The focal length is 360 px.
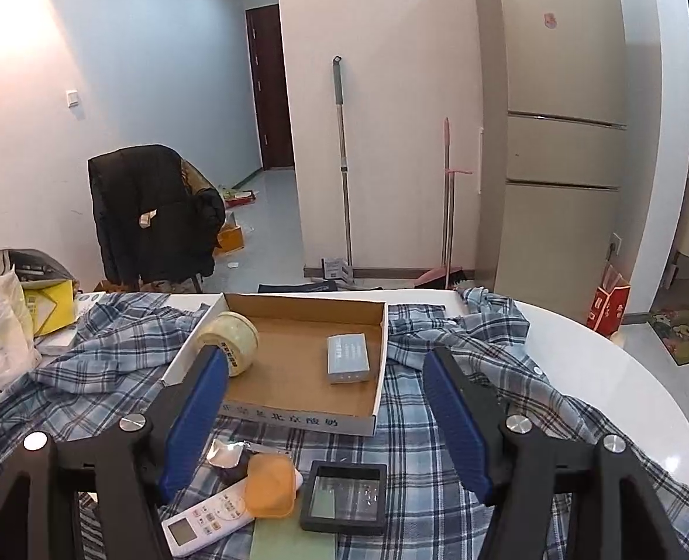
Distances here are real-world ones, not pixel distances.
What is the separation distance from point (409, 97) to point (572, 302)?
119.9 centimetres

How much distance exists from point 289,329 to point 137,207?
1309 mm

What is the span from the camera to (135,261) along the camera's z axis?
4.969 feet

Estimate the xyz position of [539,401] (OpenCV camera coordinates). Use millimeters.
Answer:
(200, 126, 315)

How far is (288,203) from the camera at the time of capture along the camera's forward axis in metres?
3.22

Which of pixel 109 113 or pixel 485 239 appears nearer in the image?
pixel 485 239

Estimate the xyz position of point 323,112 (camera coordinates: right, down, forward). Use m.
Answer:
(-0.092, -0.803, 1.594)

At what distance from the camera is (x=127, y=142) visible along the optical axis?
2009 mm

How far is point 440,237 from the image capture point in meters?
1.81

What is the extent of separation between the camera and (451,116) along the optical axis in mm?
1505

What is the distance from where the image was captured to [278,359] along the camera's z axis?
44.5 centimetres

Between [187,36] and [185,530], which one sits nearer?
[185,530]

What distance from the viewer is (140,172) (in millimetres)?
1353

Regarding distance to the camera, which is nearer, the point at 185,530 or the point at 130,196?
the point at 185,530

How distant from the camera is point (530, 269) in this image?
1.34 metres

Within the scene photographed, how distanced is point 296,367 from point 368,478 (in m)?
0.18

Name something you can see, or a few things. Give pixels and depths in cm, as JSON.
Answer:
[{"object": "chair", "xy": [154, 213], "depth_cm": 141.4}, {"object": "fridge", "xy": [551, 100], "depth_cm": 99.0}, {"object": "cream jar", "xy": [232, 338], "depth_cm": 38.6}, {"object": "small grey-blue pack", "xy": [347, 358], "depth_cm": 41.8}, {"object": "orange case", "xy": [272, 487], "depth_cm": 26.1}, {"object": "white remote", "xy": [206, 516], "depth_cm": 24.7}]

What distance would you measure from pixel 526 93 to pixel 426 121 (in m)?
0.60
